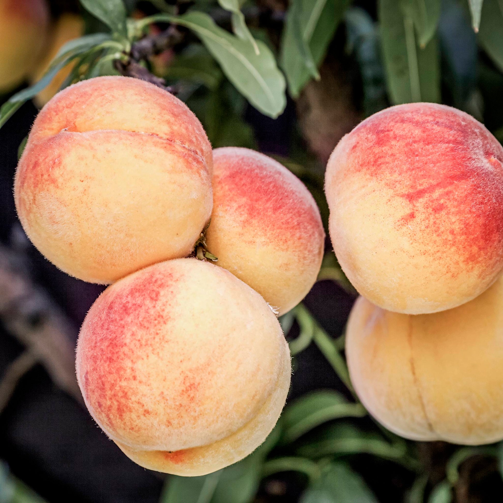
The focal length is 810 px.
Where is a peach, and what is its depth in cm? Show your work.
Pixel: (183, 367)
Opposite edges: (114, 284), (253, 448)
Span in pixels = √((253 − 114)² + (448 − 284)²) = 215 px
True span ≈ 6.8 cm
Depth = focal length × true span / span in pixels = 810 × 6.8 / 215 = 25.6 cm
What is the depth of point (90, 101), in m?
0.27
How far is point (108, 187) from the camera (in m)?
0.26
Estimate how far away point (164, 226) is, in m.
0.26
